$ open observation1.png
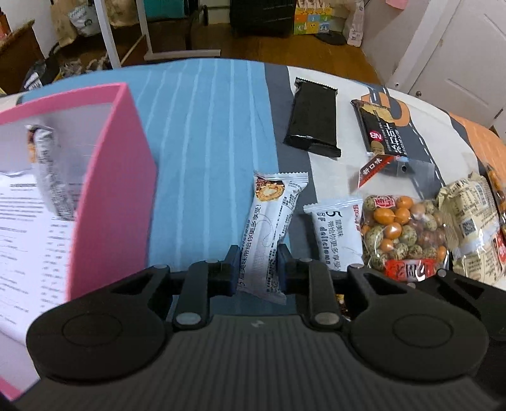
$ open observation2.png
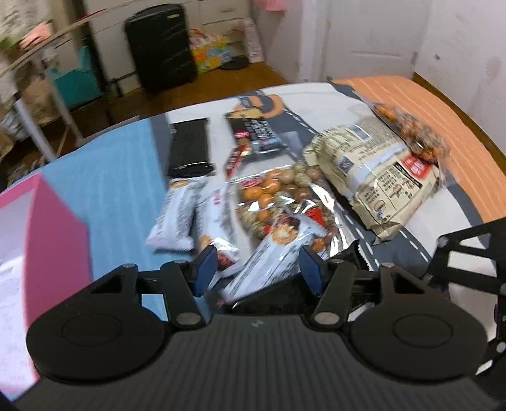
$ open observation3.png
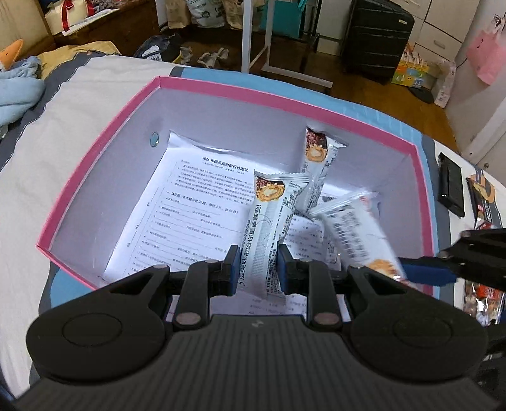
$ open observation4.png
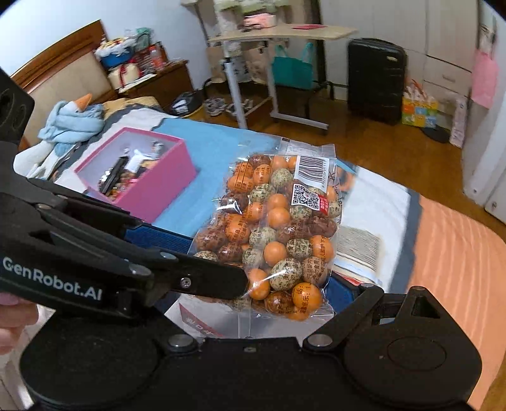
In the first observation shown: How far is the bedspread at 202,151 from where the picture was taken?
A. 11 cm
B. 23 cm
B.
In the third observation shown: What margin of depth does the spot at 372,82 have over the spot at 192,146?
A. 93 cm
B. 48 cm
A.
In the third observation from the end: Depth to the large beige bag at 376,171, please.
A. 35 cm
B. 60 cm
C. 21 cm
C.
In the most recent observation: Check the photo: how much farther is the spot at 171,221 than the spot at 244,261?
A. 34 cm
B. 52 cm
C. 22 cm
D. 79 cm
A.
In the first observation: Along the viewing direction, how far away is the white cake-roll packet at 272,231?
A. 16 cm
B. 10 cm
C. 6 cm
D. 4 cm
A.
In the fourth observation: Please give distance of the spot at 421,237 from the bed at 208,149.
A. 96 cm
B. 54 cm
B.
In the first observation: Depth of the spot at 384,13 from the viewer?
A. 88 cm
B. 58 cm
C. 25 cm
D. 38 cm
A.
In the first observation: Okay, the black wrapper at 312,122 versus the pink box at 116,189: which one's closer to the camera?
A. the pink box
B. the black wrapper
A.
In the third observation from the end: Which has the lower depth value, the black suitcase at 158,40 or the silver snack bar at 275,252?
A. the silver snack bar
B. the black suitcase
A.
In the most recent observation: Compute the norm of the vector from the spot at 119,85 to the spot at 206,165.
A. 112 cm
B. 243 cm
A.
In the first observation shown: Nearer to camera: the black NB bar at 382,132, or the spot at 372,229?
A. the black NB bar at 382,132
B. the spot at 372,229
B.
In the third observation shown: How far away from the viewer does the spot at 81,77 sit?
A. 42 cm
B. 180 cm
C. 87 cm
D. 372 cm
A.
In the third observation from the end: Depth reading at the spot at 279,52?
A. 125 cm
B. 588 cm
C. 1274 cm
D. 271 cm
A.
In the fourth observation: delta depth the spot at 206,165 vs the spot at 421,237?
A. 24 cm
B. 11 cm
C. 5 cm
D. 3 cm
A.
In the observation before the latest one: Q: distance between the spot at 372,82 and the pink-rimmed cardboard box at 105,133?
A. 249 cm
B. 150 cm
B.
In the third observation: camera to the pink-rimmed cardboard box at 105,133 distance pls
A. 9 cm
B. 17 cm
B.
